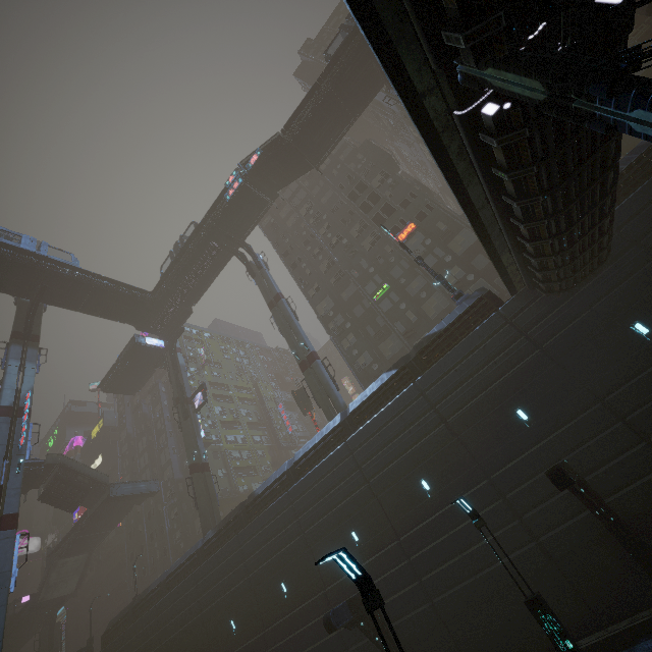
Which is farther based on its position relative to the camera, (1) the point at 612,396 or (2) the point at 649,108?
(1) the point at 612,396

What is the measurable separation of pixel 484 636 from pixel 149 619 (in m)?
28.6

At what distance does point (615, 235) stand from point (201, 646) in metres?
37.0

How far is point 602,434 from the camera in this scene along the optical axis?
13.6 metres

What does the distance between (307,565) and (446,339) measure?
653 inches

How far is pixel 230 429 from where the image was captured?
60.0 metres

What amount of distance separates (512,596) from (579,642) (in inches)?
91.8

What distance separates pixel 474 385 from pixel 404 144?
47.3 meters

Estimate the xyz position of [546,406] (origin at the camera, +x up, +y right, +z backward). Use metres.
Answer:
(-3.78, 10.28, -15.20)

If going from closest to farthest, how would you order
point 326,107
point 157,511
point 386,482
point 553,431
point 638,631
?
point 638,631 → point 553,431 → point 386,482 → point 326,107 → point 157,511

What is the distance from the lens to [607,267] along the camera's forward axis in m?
15.2

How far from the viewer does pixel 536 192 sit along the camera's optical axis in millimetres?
9141

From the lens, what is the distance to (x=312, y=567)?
20297 mm

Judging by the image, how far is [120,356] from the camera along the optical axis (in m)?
45.5

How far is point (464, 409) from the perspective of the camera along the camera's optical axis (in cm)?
1717

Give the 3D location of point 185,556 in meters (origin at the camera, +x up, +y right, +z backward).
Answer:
(-20.14, -12.23, -28.45)

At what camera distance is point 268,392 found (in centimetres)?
7206

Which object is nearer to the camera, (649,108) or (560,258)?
(649,108)

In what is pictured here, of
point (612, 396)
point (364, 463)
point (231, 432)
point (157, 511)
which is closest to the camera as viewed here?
point (612, 396)

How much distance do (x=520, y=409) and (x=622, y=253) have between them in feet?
27.9

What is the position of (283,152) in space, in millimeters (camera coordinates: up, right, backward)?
(17949, -4369, -33688)

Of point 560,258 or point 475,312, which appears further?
point 475,312

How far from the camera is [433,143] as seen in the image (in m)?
8.61
